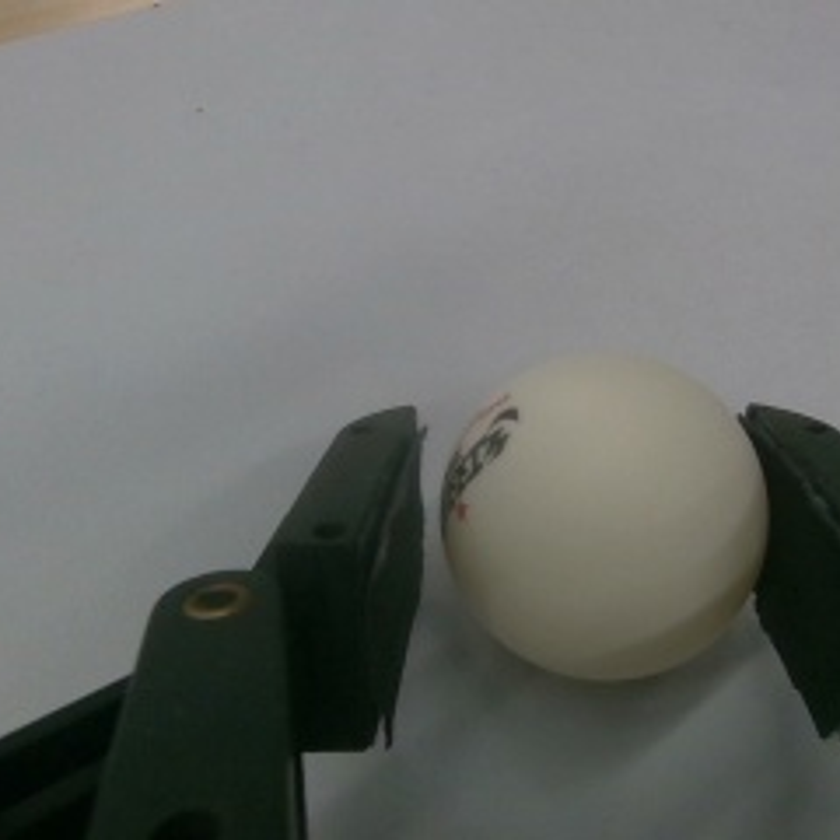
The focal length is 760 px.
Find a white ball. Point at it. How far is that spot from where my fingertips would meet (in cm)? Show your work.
Where the fingertips would meet: at (568, 470), depth ≈ 11.4 cm
White ball: at (603, 491), depth ≈ 6.8 cm
Ahead = object depth − fingertip depth = 6.8 − 11.4 = -4.6 cm
Right of the fingertips ≈ -0.1 cm
Down from the fingertips ≈ -0.1 cm
Total distance = √(ahead² + right² + down²) = √((-4.6)² + (-0.1)² + (-0.1)²) = 4.6 cm
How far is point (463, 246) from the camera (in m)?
0.148
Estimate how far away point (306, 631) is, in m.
0.069
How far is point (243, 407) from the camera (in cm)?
12.6
